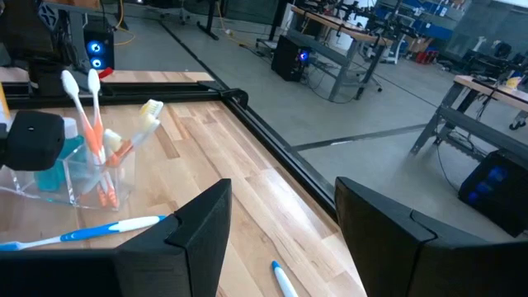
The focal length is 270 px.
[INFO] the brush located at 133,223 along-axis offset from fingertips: 7.6in
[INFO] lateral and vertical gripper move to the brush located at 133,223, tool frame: Left: 7.1in, then down: 6.4in
